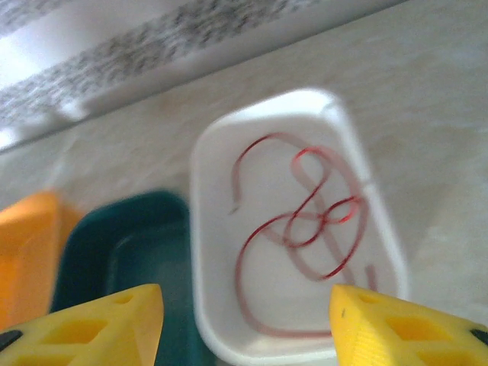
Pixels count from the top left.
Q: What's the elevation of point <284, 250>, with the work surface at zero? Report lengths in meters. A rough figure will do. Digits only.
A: 0.00
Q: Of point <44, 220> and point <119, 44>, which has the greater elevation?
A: point <119, 44>
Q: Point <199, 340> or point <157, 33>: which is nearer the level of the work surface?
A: point <199, 340>
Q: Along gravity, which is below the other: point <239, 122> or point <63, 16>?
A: point <239, 122>
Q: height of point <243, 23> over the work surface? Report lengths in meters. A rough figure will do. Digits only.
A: 0.05
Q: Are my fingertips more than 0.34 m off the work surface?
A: No
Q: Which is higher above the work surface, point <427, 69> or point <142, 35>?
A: point <142, 35>
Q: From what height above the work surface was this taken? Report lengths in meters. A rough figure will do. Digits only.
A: 0.30
